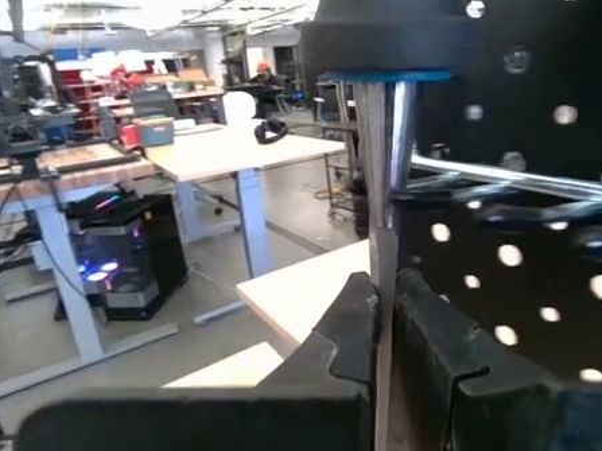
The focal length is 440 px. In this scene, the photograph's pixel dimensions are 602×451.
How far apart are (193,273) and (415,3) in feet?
9.220

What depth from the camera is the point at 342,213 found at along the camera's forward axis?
3.319 m

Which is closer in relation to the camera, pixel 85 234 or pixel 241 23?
pixel 85 234

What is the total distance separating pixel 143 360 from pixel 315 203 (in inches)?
78.20

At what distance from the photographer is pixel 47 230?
176.1 cm

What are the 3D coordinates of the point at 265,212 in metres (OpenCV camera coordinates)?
(-0.276, -0.112, 3.584)

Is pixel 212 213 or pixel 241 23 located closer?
pixel 212 213

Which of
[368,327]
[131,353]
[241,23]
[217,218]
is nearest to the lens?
[368,327]

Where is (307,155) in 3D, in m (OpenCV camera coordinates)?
(0.034, -0.313, 1.940)

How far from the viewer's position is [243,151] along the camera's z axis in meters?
2.068

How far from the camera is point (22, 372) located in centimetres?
202.2

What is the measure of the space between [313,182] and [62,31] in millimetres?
2827

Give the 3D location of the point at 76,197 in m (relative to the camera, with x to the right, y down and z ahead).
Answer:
(-0.907, -0.116, 1.844)

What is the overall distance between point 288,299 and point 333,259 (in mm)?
186

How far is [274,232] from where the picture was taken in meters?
3.143

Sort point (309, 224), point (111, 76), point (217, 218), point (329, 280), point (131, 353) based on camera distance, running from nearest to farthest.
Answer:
point (329, 280)
point (131, 353)
point (309, 224)
point (217, 218)
point (111, 76)

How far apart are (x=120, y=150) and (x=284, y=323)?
186.8cm

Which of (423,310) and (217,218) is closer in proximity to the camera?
(423,310)

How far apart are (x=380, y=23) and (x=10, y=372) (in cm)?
243.8

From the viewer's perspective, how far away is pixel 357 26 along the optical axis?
3.13 inches

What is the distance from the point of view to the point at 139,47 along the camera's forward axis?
4720 millimetres

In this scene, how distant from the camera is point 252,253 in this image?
6.932 ft

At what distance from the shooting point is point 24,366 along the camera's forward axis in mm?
2065
